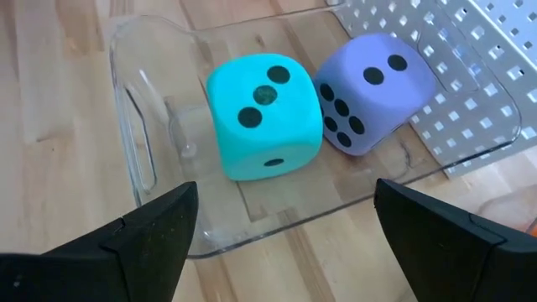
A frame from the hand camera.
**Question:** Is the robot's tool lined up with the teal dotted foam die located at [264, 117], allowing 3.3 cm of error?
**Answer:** Yes.

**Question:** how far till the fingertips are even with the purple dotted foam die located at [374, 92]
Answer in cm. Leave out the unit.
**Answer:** 11.8

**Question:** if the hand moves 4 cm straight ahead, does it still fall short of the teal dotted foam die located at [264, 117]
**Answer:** Yes.

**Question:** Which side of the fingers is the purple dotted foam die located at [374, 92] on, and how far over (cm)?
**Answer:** right: 7.2

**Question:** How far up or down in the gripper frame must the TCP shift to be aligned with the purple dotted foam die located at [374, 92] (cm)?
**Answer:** up: 2.3

